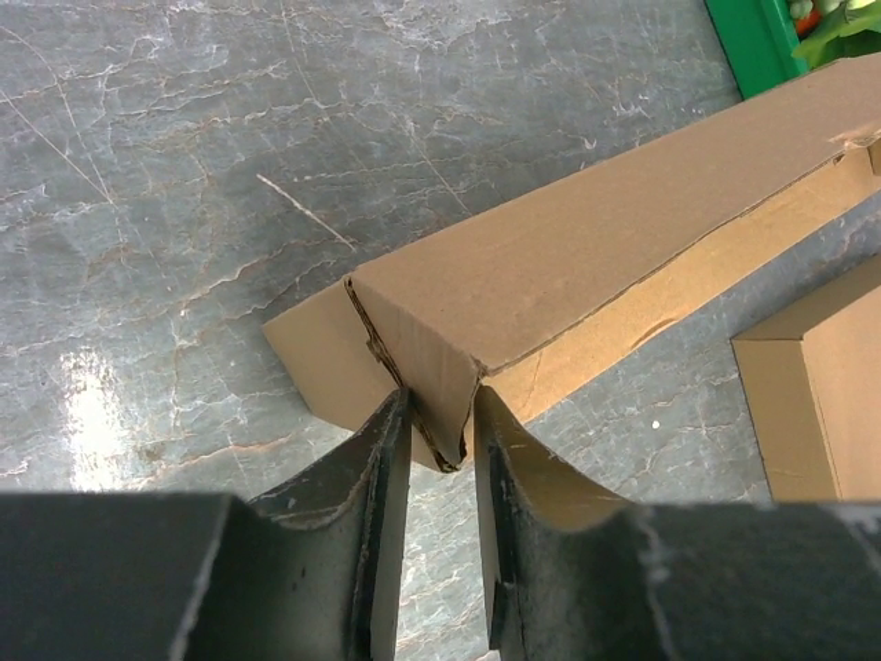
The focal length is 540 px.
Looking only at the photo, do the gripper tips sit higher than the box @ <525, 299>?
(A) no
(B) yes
A
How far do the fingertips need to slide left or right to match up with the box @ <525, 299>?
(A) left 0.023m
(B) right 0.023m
B
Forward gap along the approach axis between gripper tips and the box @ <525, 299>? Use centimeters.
1.7cm
